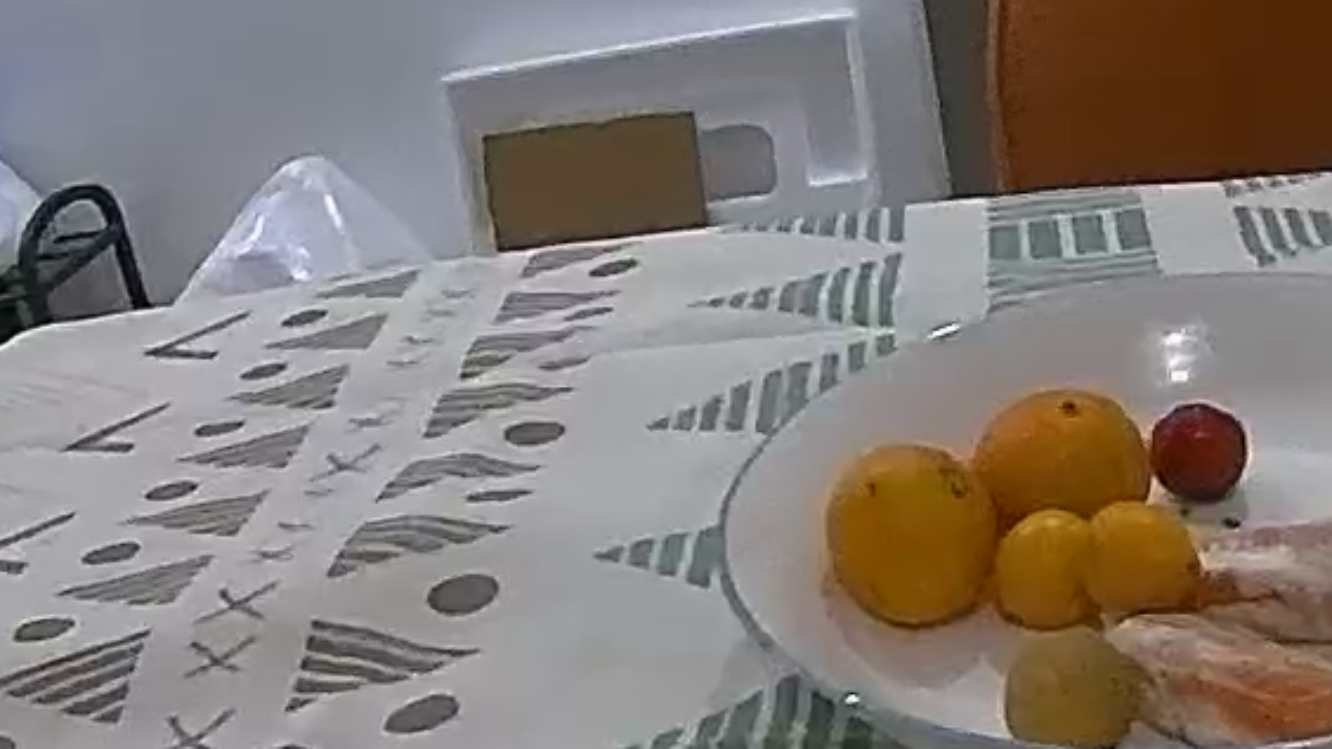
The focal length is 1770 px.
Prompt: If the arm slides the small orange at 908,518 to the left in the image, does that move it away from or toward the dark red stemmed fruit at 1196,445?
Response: away from

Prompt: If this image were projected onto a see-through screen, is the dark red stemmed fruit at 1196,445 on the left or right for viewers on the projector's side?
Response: right

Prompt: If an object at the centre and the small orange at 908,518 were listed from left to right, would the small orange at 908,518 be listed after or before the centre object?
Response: after

